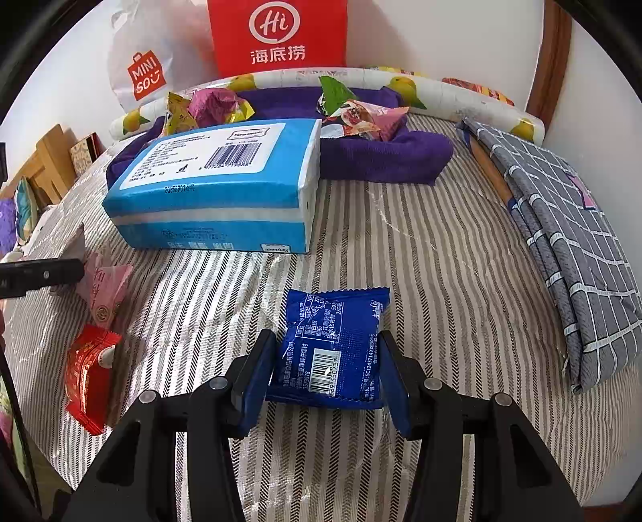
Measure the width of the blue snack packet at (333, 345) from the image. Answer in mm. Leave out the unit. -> 43
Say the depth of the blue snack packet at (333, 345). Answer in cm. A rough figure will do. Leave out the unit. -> 11
